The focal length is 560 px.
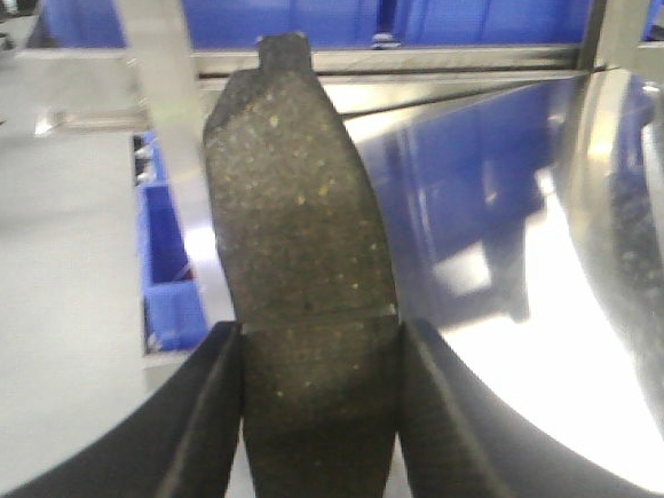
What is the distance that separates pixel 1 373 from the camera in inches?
52.23

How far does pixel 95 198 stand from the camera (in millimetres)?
1908

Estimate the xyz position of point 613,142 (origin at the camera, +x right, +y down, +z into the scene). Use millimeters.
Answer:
(320, -122, 649)

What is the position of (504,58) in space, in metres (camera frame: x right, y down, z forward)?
(0.247, -0.272, 0.803)

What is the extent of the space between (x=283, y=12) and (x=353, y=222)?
720 millimetres

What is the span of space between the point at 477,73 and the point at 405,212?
13.46 inches

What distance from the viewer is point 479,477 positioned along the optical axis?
0.07m

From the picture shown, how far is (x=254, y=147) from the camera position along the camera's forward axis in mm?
110

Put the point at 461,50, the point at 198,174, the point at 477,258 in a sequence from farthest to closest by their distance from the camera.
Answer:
the point at 461,50, the point at 198,174, the point at 477,258

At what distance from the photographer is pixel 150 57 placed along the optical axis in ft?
1.98

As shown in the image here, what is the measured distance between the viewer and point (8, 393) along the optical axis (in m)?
1.28

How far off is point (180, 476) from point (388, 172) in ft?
1.86

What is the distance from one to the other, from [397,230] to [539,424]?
211mm

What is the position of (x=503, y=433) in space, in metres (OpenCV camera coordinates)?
(0.023, 0.025, 0.080)

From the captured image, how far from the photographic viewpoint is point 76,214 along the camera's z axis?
183.9 centimetres

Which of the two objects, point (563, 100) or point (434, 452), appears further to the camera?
point (563, 100)

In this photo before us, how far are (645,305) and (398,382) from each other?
406 mm

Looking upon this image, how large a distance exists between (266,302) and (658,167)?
2.012ft

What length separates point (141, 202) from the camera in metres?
1.06

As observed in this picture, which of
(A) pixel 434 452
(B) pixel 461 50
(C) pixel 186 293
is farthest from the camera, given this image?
(C) pixel 186 293

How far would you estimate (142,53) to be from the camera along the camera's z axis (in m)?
0.60

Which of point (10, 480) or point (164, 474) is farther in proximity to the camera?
point (10, 480)

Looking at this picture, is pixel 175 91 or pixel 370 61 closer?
pixel 175 91
